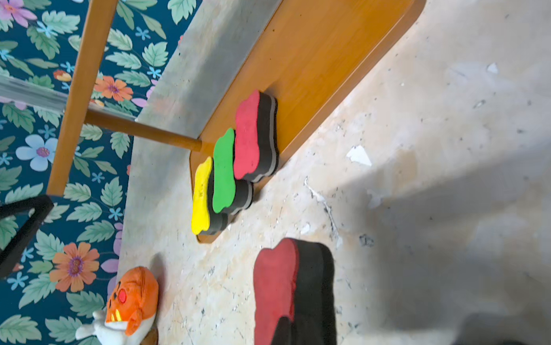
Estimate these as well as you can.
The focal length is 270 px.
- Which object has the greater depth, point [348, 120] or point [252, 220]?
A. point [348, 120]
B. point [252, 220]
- B
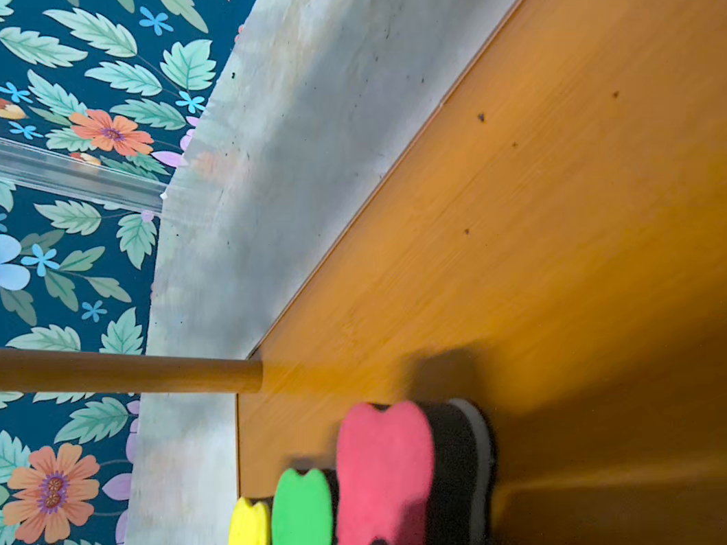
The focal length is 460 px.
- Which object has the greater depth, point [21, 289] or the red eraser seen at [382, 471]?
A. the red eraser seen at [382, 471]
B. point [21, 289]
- B
